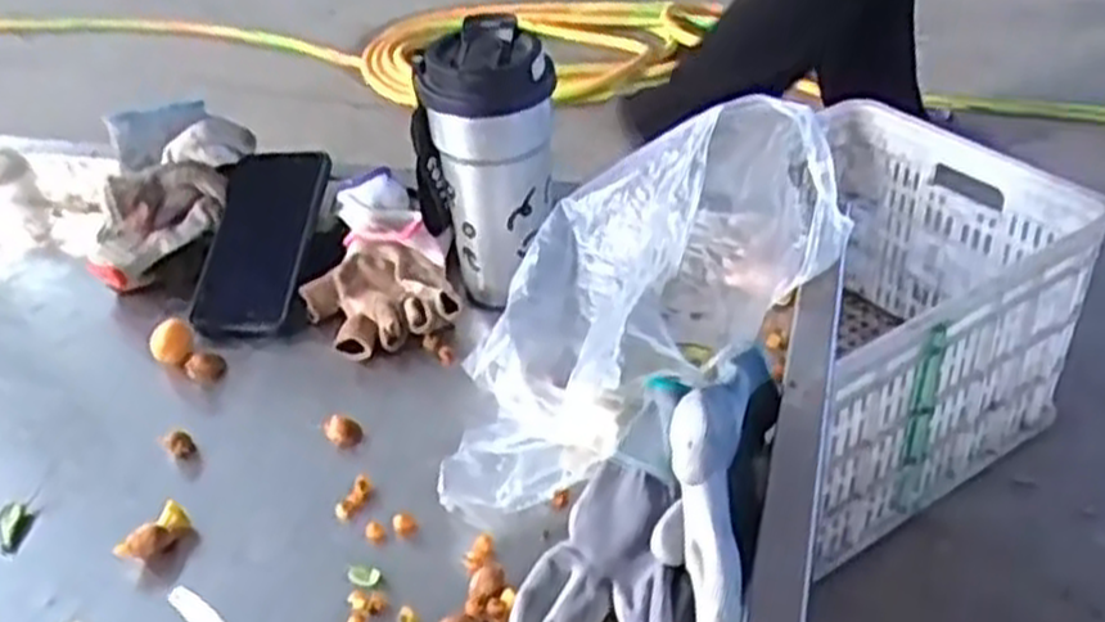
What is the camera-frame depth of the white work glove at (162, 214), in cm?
78.2
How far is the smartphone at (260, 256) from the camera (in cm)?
76.4
